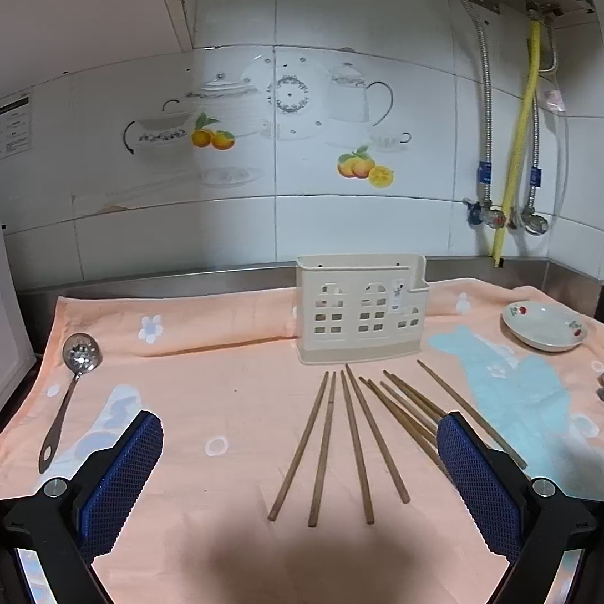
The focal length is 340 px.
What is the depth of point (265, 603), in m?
0.18
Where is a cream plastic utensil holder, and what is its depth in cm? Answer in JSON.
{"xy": [362, 306], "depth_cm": 45.7}
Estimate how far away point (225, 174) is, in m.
0.47
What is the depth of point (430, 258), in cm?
58.7
